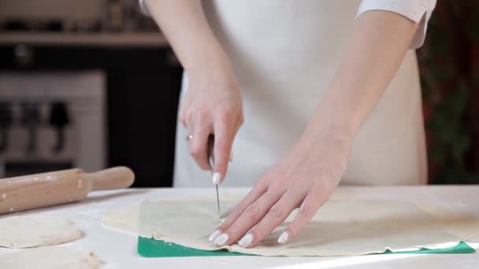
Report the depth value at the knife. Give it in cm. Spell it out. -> one hundred ten centimetres
